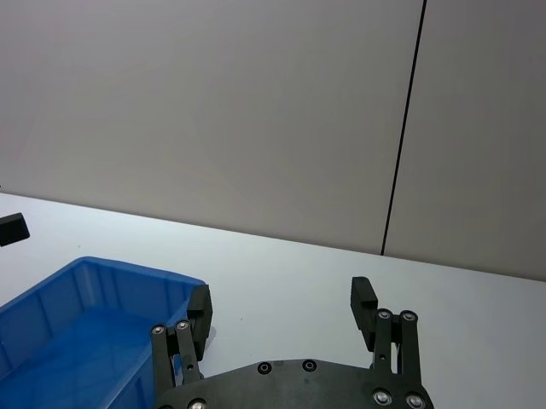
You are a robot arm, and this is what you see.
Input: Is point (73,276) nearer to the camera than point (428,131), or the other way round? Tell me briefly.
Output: Looking at point (428,131) and point (73,276), the camera sits closer to point (73,276).
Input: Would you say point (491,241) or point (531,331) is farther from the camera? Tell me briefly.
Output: Of point (491,241) and point (531,331), the more distant from the viewpoint is point (491,241).
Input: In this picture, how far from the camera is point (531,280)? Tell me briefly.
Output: Looking through the camera, point (531,280) is about 51.8 centimetres away.
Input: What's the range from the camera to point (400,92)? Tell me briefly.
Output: Point (400,92) sits 48.6 centimetres from the camera.
